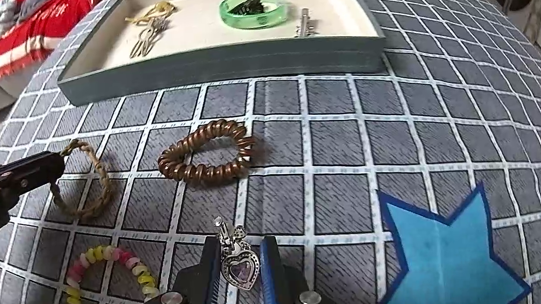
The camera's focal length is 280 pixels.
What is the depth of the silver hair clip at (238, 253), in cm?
13.1
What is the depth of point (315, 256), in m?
0.14
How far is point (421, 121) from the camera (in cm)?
16.7
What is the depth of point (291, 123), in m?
0.18
